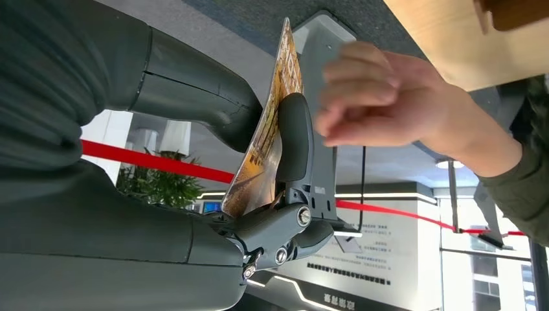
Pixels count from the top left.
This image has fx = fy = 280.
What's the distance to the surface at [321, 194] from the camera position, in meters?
1.289 meters
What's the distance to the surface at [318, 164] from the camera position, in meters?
1.335 meters
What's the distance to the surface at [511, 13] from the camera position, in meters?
0.202 meters
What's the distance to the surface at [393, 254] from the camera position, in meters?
5.385 meters
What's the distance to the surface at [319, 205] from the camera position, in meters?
1.256 meters
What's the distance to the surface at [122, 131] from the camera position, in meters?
2.545 meters
